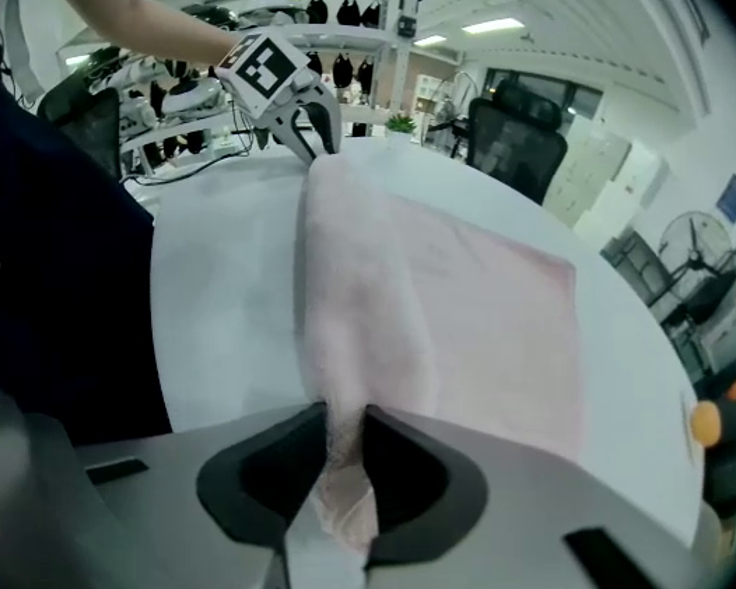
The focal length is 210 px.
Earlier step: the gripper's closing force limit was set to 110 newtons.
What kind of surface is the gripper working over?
It is working over a white tabletop.
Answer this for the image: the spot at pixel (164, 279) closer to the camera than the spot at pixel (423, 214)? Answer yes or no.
Yes
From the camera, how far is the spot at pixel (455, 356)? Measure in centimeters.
~13.3 cm
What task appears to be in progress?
Folding a pink towel.
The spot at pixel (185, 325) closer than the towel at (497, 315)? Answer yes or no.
Yes
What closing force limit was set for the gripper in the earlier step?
The closing force limit was set to 110 newtons.
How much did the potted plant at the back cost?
Can't tell from the photo.
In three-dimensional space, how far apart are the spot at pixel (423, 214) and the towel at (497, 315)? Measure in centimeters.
~14.9 cm
